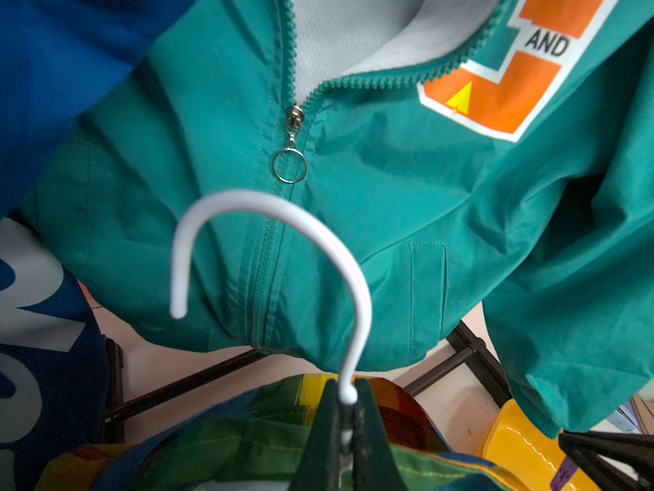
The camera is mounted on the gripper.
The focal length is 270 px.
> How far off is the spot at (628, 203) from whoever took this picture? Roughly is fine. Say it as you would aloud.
Eleven centimetres.
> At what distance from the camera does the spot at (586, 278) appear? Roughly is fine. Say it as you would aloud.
Fifteen centimetres.
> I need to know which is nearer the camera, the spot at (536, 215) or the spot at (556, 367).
The spot at (536, 215).
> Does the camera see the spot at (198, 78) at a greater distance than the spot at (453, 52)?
Yes.
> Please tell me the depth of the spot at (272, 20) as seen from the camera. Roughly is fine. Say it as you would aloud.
Twelve centimetres.
